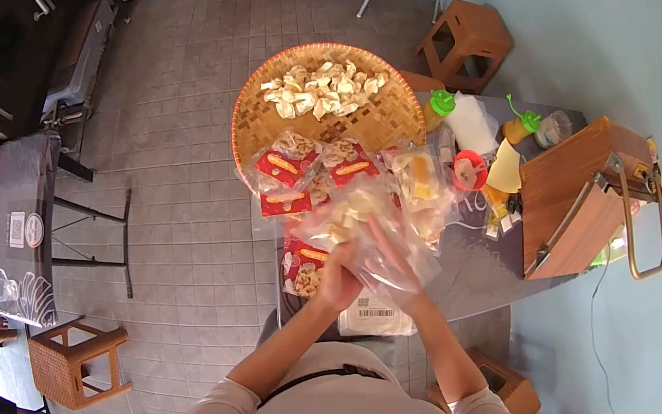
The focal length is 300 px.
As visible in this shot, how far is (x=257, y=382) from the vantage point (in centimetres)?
37.1

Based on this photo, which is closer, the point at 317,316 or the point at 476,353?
the point at 317,316

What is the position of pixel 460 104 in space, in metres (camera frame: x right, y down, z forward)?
(0.356, -0.270, 0.724)

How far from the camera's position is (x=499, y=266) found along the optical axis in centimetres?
69.9

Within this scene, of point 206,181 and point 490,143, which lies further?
point 206,181

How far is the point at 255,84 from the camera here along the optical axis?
25.68 inches

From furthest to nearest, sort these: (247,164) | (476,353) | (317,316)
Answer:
(476,353) > (247,164) > (317,316)

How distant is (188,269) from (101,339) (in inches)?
24.80

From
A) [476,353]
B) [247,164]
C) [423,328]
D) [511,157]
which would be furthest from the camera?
[476,353]

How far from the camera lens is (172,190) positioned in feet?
4.383

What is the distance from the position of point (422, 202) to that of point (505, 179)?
32.3 centimetres

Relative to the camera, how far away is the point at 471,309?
66.9cm

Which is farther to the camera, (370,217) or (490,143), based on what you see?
(490,143)

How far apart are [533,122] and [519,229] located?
0.296 m

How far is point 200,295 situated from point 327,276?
1.090 metres

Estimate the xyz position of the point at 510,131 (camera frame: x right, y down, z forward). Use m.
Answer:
(0.525, -0.206, 0.732)

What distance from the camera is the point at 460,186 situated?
0.691 metres

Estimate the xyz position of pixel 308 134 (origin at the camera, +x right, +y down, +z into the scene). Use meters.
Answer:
(-0.051, -0.168, 0.681)

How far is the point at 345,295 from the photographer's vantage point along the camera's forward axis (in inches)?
16.54

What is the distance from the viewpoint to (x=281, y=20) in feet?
5.231

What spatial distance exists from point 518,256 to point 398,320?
410 mm

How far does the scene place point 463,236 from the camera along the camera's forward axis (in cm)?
70.4

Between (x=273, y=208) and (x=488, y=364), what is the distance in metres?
1.297
